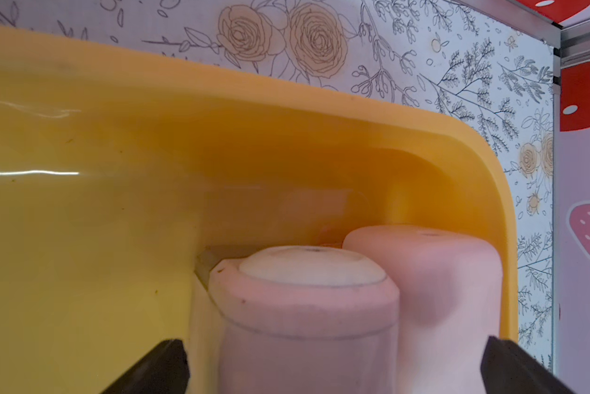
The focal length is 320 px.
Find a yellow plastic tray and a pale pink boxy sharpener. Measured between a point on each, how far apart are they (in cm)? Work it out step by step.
Yellow plastic tray: pixel (40, 266), depth ≈ 11.7 cm
Pale pink boxy sharpener: pixel (305, 301), depth ≈ 8.1 cm
Difference in the image plane ≈ 10.2 cm
Depth difference = 11.7 - 8.1 = 3.6 cm
Distance = √(difference in the image plane² + depth difference²) = √(10.2² + 3.6²) = 10.8 cm
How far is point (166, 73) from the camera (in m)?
0.077
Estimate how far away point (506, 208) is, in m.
0.146
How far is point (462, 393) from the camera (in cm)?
11.6
